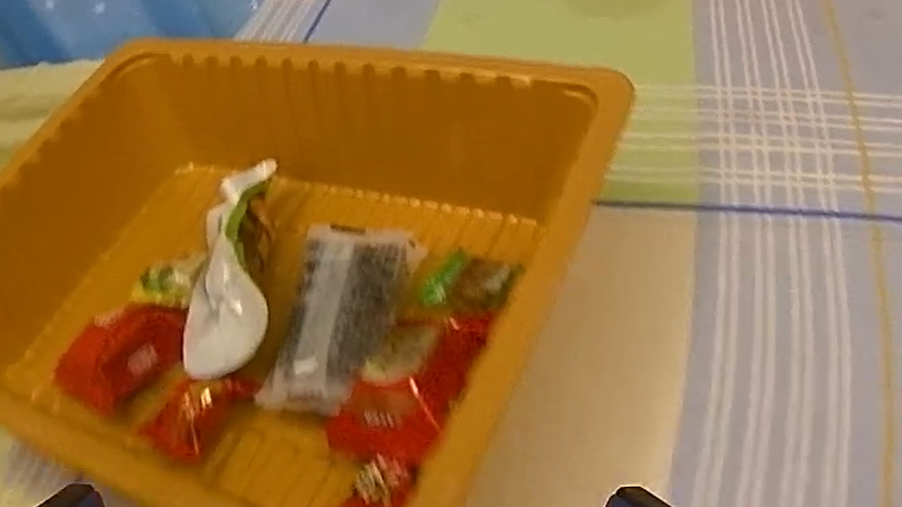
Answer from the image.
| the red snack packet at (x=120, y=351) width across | 3 cm |
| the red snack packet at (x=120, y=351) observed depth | 34 cm |
